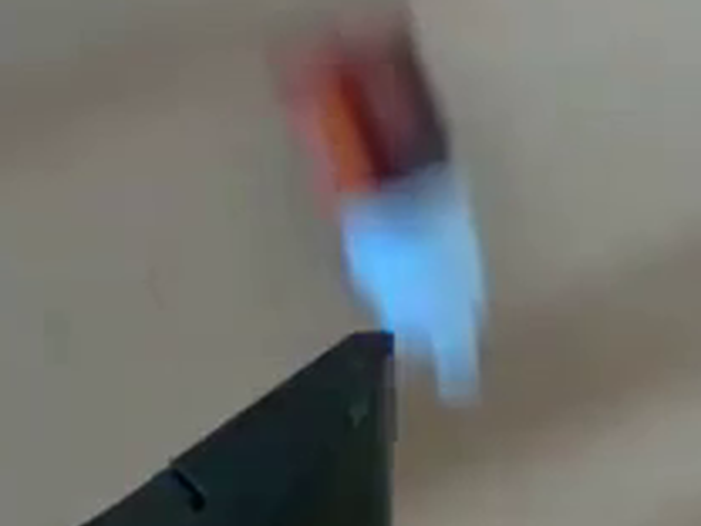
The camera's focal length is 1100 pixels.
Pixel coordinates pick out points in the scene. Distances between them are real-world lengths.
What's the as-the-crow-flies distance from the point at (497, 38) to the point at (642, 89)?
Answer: 2.4 centimeters
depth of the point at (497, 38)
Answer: 15.3 centimeters
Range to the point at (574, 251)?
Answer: 16.1 centimeters
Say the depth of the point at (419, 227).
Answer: 14.1 centimeters
